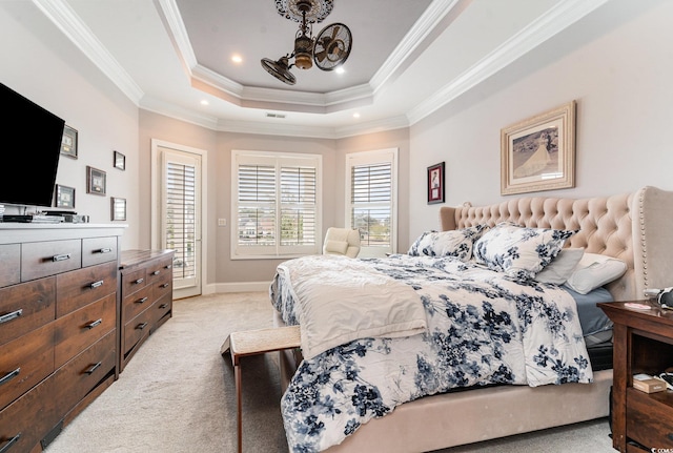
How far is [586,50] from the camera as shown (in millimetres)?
2309

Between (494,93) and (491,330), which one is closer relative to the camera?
(491,330)

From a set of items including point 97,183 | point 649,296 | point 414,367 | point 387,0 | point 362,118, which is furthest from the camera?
point 362,118

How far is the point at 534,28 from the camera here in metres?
2.62

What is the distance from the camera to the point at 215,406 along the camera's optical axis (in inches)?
76.6

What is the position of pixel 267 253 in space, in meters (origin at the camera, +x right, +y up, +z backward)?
(-1.18, -0.47, -5.33)

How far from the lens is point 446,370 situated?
150cm

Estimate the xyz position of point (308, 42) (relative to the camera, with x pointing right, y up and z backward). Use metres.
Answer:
(-0.21, 1.36, -2.30)

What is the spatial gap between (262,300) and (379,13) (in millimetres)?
3826

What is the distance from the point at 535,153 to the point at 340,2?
2.16m

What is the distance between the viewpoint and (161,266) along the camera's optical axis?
335 centimetres

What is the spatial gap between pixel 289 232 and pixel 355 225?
116cm

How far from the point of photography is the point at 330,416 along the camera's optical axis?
1.29 m

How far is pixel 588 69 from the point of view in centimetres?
231

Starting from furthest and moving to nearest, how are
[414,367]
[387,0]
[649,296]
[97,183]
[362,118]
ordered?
1. [362,118]
2. [97,183]
3. [387,0]
4. [649,296]
5. [414,367]

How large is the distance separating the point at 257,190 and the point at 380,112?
2.38 m

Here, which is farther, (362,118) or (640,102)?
(362,118)

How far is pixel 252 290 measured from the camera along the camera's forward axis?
5.24m

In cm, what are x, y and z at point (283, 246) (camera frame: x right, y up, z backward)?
(-92, -35, -539)

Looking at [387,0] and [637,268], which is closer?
[637,268]

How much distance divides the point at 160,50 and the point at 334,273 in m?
2.89

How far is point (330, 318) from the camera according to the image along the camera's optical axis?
1.39 metres

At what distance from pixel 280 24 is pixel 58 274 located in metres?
2.80
